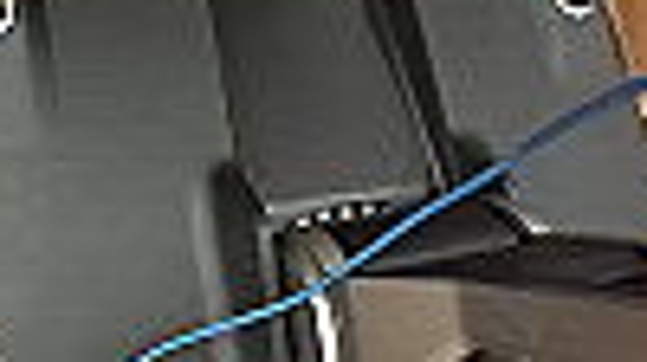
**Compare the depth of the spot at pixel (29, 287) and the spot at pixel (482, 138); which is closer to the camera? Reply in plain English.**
The spot at pixel (29, 287), I think.

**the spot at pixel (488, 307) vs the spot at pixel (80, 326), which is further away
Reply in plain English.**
The spot at pixel (80, 326) is deeper.

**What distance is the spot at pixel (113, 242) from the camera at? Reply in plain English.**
It's roughly 39.1 cm from the lens.

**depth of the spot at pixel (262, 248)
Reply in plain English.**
Looks like 39.8 cm.

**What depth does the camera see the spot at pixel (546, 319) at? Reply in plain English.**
Its depth is about 23.5 cm.

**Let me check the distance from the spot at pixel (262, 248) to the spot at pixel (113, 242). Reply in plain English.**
10.3 cm

